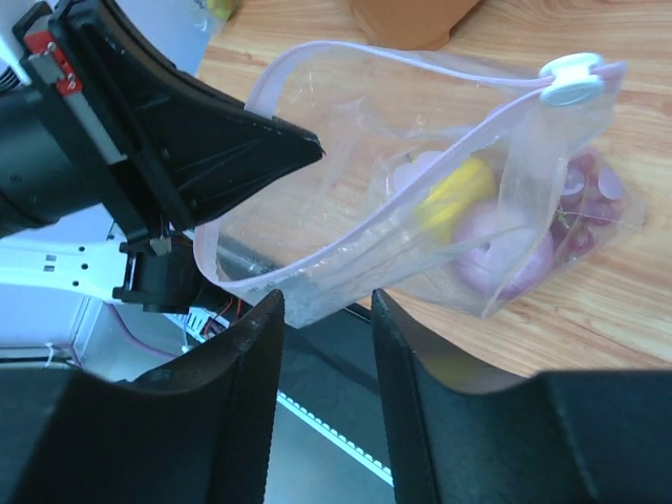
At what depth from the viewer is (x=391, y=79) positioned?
18.68 inches

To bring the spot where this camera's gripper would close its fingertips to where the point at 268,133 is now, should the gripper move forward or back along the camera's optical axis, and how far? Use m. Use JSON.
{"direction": "forward", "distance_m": 0.051}

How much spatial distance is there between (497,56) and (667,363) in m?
0.316

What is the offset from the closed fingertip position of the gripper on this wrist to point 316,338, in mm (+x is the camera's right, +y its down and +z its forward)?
(-16, 79, 310)

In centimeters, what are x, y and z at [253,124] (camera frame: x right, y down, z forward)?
(-3.7, -6.0, 19.4)

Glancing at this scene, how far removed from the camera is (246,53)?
61.8cm

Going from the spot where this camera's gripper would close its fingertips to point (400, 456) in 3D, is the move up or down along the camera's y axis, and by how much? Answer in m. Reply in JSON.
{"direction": "down", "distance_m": 0.027}

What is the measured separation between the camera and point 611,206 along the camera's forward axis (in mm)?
335

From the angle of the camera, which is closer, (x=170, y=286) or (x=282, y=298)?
(x=282, y=298)

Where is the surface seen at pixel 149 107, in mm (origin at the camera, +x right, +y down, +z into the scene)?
(-74, -58, 165)

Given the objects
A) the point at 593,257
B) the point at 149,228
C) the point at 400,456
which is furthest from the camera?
the point at 593,257

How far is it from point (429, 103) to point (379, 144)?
69mm

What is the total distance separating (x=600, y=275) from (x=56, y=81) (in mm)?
380

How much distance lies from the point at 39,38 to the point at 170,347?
52.0cm

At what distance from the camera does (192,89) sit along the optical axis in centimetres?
17.8

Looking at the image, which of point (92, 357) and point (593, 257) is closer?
point (593, 257)

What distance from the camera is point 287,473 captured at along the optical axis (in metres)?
0.446

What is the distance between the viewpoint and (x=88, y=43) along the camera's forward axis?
13.9 centimetres

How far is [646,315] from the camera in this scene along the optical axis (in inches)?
12.28

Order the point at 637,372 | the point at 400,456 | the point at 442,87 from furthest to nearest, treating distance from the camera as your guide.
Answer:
the point at 442,87, the point at 400,456, the point at 637,372

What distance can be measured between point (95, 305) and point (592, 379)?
0.796m

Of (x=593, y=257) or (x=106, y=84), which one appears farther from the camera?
(x=593, y=257)

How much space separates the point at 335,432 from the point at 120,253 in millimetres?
289

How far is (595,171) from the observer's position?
1.094ft

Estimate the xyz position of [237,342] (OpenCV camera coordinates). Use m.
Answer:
(-0.022, 0.022, 0.096)

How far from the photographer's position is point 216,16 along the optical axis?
2.105 ft

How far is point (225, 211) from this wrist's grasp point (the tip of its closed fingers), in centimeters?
9.0
